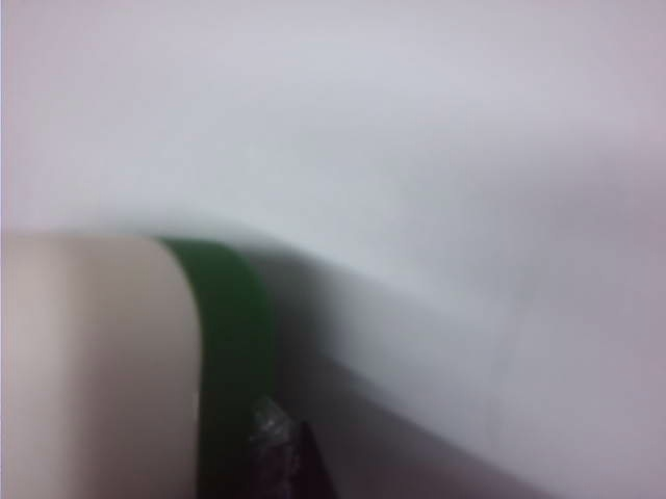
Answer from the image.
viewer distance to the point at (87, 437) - 7 centimetres
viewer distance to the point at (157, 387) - 8 centimetres
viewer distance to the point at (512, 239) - 11 centimetres
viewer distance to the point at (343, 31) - 13 centimetres
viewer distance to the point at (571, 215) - 11 centimetres
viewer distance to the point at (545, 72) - 11 centimetres
